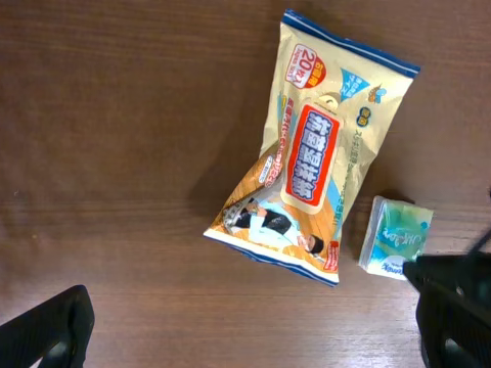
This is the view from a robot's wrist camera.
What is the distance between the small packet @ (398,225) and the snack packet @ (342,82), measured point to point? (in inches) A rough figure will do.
6in.
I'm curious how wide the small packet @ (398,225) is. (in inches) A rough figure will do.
2in.
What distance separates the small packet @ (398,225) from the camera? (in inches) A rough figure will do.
13in.
